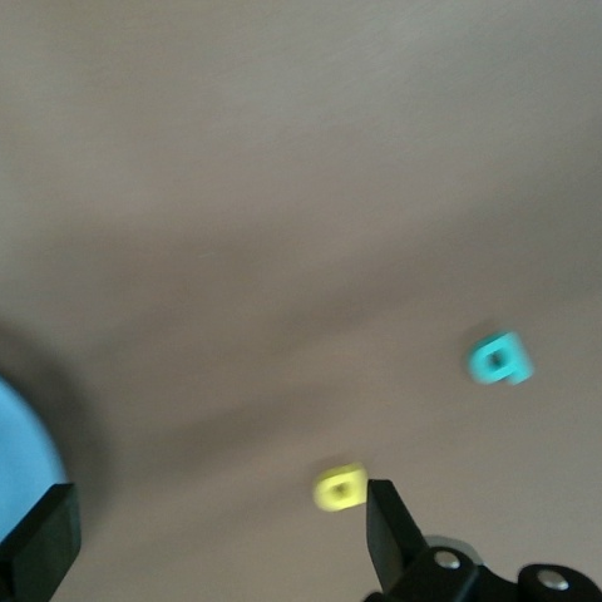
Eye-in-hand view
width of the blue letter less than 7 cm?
yep

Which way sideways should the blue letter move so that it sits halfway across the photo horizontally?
left

